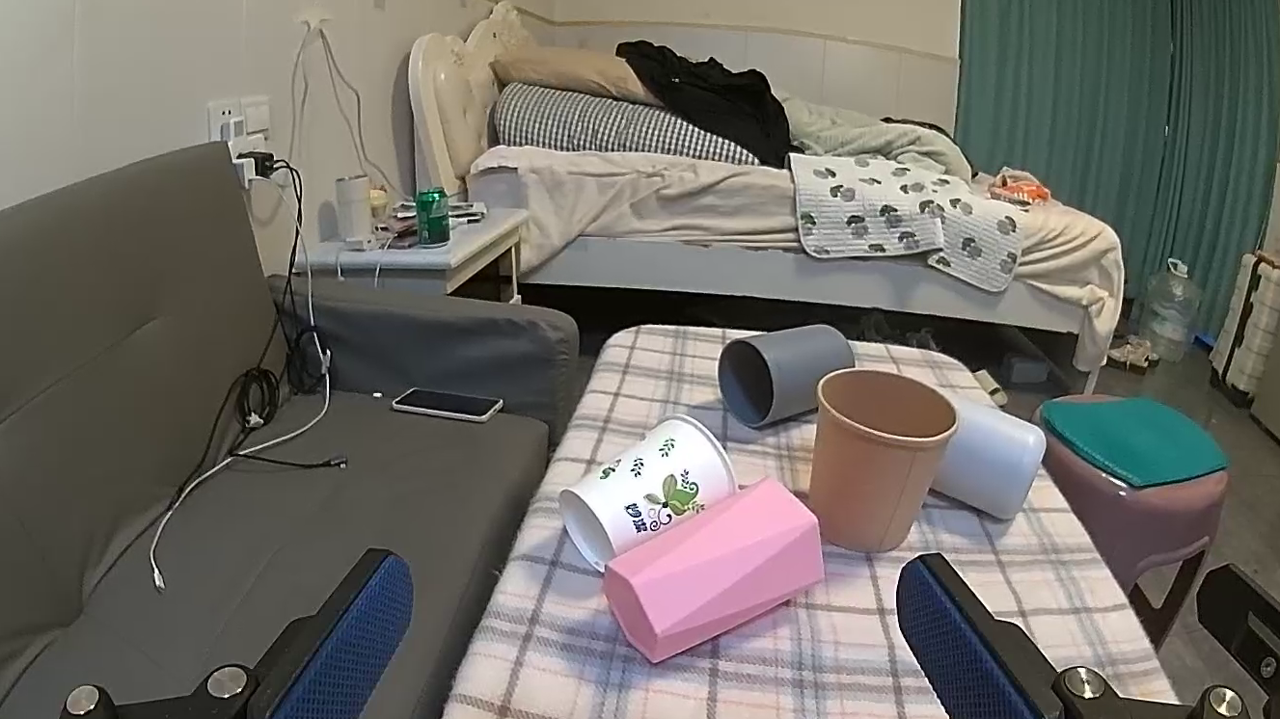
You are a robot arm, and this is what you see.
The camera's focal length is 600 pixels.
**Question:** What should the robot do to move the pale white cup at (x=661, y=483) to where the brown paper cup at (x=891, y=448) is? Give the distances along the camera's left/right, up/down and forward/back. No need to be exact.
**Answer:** 5 inches to the right, 1 inch up, 0 inches back

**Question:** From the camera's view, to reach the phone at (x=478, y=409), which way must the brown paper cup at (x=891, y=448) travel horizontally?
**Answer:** Left

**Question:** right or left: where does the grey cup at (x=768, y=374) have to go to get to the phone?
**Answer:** Left

